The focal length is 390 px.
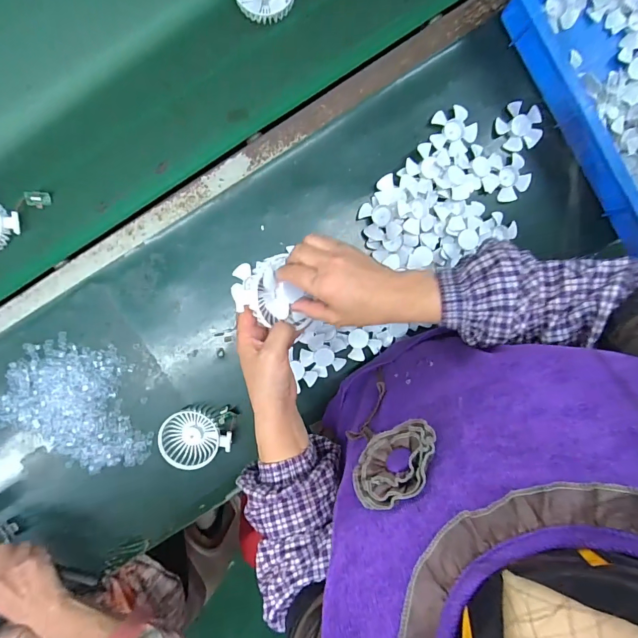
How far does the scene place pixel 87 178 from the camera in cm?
58.8

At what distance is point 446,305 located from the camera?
374 mm

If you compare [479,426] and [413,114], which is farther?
[413,114]

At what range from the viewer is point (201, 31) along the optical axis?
58.5 cm

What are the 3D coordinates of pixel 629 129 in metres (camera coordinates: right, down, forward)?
(0.461, -0.282, 0.581)

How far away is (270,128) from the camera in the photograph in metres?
0.600

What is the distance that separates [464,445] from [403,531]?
0.234 ft

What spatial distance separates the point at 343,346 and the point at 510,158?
1.298 feet

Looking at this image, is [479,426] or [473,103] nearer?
[479,426]

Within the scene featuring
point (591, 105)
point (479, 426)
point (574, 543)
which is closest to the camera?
point (574, 543)

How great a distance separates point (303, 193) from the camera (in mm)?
606

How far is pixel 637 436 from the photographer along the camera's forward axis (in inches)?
8.33

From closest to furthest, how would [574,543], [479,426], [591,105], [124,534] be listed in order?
1. [574,543]
2. [479,426]
3. [591,105]
4. [124,534]

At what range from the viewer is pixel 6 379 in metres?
0.600

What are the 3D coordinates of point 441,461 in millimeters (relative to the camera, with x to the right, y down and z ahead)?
(86, 101, 277)

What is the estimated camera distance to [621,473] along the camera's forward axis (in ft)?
0.670

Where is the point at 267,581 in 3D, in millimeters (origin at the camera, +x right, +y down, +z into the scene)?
(-51, 260, 388)

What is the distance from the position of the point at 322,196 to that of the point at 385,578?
0.508 m

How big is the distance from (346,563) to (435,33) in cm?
70.4

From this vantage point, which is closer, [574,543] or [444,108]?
[574,543]

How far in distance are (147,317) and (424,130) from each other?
521 millimetres

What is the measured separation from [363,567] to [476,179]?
1.812 feet

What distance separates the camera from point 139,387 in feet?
2.033
